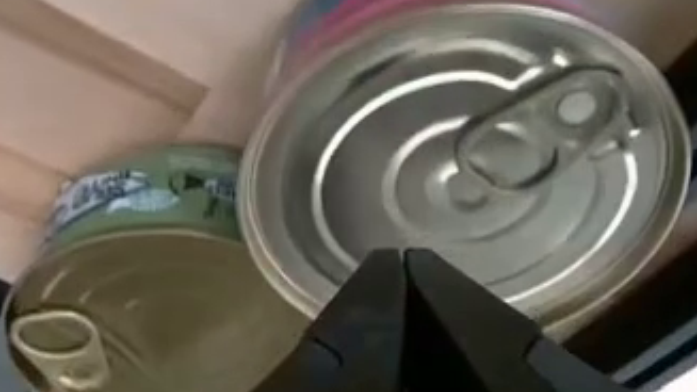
Depth to pixel (109, 37), please.
15.7 cm
Could you estimate how far the silver-lidded tin seen at (469, 169) is from the camera?
13.3 cm
Next, the distance between the gold-lidded tin seen at (128, 331) and pixel (642, 167).
13.0 cm
Pixel (316, 156) closer than 20 cm to the lens?
yes
Guess how far the gold-lidded tin seen at (128, 331) is from the lens.
18.1 cm
Estimate how far from the lens pixel (37, 11) is.
15.2 cm
